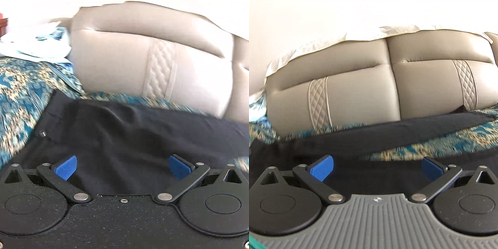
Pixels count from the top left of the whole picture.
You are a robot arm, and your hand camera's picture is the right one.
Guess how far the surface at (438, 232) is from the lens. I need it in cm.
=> 3 centimetres
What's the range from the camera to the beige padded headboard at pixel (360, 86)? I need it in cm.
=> 58 centimetres
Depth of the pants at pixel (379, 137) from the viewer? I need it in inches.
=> 16 inches
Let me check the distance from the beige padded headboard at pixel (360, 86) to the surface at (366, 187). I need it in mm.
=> 440 millimetres
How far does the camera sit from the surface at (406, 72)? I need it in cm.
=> 58 centimetres
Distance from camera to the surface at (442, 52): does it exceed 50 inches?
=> No
